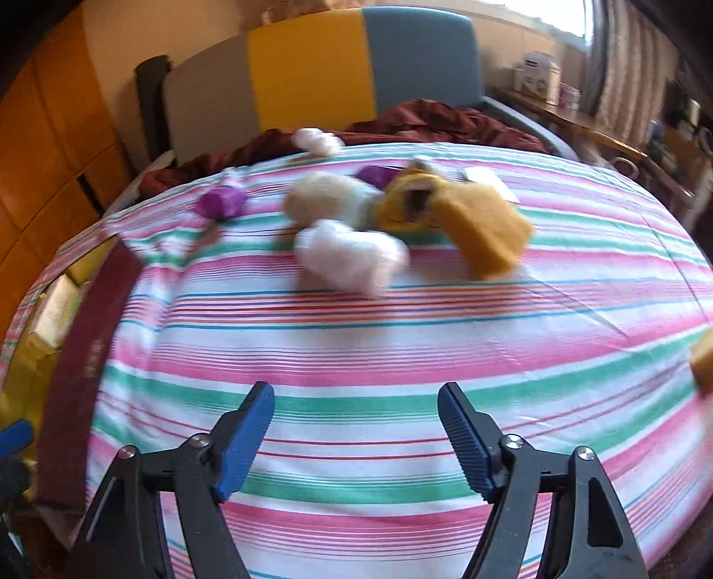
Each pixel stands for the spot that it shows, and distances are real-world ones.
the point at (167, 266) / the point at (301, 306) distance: 6.7 in.
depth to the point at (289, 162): 13.3 in.
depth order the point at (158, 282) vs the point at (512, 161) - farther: The point at (512, 161).
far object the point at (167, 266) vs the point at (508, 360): The point at (167, 266).
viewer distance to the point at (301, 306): 7.1 in.
